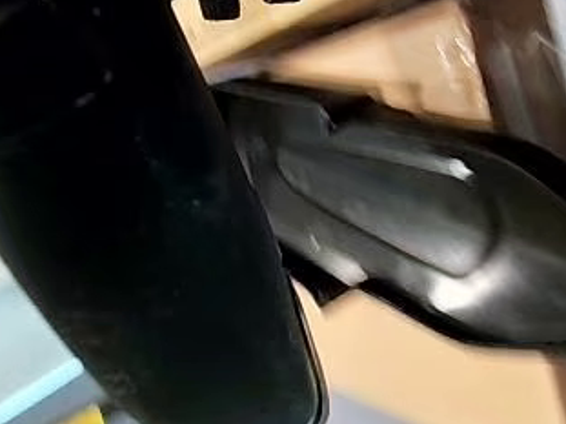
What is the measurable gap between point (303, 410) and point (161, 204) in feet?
0.14

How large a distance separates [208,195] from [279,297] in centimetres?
2.0

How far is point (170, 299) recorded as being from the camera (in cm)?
6.5

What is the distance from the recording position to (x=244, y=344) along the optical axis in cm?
7.3

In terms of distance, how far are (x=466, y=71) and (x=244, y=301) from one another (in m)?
0.21

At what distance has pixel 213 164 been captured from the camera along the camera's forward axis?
64 millimetres

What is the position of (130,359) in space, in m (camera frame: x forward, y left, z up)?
(0.068, 0.019, -0.018)

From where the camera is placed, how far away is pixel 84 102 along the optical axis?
0.174 feet

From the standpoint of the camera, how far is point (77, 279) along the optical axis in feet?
0.20

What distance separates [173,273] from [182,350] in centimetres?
1.1

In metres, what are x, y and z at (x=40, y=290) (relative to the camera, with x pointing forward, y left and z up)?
(0.063, 0.028, -0.009)

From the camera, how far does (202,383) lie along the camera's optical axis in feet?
0.24

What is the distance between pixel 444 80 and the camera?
255mm

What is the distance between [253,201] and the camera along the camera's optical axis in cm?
7.3

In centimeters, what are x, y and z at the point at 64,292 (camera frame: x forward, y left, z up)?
(6.2, 2.5, -0.9)

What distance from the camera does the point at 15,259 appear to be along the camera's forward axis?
0.200 feet
